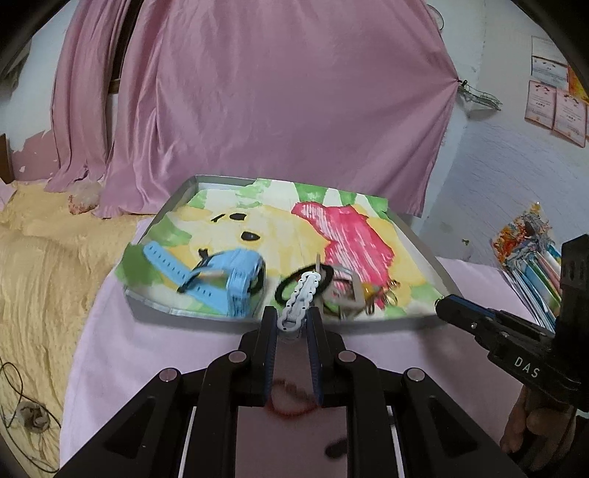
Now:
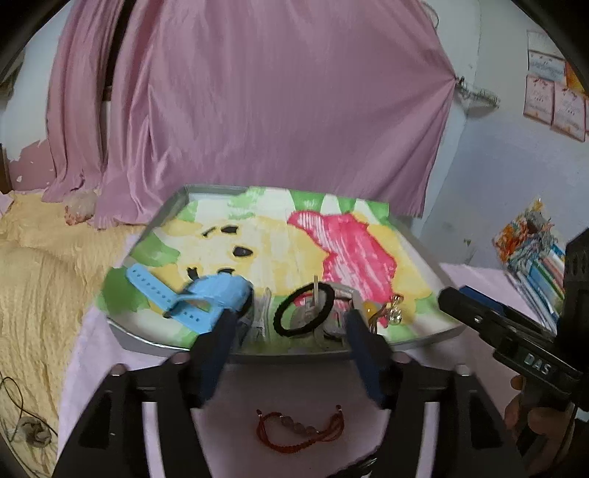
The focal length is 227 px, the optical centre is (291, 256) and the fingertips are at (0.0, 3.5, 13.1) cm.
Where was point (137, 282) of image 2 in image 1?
[153, 258]
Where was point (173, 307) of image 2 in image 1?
[187, 282]
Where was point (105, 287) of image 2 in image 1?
[124, 259]
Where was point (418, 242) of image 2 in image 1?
[416, 238]
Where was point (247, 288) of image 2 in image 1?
[259, 261]
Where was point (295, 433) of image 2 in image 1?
[298, 398]
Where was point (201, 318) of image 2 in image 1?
[214, 293]
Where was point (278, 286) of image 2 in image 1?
[283, 268]
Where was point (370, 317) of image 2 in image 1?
[367, 298]
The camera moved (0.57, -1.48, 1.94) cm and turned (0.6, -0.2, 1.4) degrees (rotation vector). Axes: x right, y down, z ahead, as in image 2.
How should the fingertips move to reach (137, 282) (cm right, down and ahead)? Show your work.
In image 1: (153, 258)
Lens distortion: too large to triangulate
Depth by eye ≈ 15.1 cm
Right of the camera ≈ -12.4 cm
Down from the camera ≈ 2.1 cm
From the fingertips = (right, down, depth) - fingertips = (-12.4, 2.1, 15.1) - (0.0, 3.5, 13.1) = (-12.4, -1.4, 2.0) cm
Would closing now pinch that exact spot? no
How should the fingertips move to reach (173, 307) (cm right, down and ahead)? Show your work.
In image 1: (187, 282)
Lens distortion: too large to triangulate
Depth by eye ≈ 15.8 cm
Right of the camera ≈ -9.3 cm
Down from the camera ≈ 4.1 cm
From the fingertips = (right, down, depth) - fingertips = (-9.3, 4.1, 15.8) - (0.0, 3.5, 13.1) = (-9.3, 0.6, 2.7) cm
Would closing now pinch that exact spot? no
